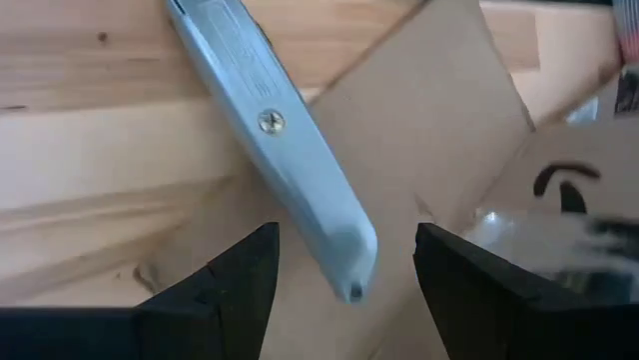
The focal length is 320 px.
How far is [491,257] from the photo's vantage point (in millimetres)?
77

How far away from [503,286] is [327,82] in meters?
0.136

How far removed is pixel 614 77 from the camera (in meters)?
0.311

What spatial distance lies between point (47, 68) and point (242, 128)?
74 mm

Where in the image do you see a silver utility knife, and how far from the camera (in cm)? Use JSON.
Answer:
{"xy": [270, 130], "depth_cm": 12.2}

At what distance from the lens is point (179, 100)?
0.139 m

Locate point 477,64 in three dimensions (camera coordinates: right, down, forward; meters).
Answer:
(0.113, -0.082, 0.227)

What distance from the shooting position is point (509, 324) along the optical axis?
0.060m

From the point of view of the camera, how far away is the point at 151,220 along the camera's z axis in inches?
5.31

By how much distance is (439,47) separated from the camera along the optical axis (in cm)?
21.0

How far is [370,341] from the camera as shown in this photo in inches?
7.37

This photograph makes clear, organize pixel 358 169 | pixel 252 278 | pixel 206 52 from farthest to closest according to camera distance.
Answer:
pixel 358 169
pixel 206 52
pixel 252 278

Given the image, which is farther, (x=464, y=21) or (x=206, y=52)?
(x=464, y=21)

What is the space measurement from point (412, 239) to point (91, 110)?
177 mm

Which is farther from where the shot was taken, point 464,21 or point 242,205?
point 464,21

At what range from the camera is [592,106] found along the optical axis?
28.7 cm

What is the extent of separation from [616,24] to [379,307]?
1.196 ft

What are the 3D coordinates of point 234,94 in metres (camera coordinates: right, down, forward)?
(-0.031, -0.032, 0.120)
